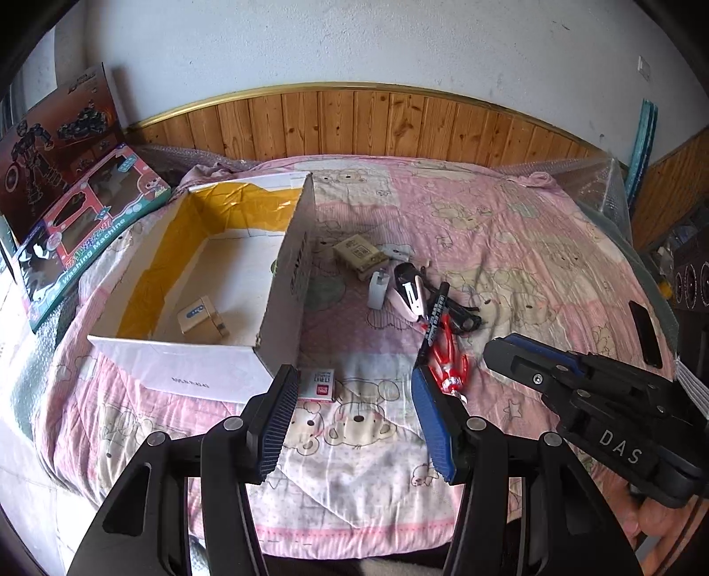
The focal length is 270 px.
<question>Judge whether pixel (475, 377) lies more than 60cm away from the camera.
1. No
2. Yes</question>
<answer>1</answer>
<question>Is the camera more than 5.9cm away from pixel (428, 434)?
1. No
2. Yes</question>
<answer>2</answer>
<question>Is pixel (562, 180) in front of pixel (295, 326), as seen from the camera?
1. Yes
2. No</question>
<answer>2</answer>
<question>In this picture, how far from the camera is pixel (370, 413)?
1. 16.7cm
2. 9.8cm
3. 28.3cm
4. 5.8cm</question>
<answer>3</answer>
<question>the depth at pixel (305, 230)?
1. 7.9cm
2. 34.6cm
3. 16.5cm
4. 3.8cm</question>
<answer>2</answer>
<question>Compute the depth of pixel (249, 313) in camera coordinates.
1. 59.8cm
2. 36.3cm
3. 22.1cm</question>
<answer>2</answer>
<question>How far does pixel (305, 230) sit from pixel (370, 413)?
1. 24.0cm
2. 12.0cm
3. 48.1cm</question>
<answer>1</answer>
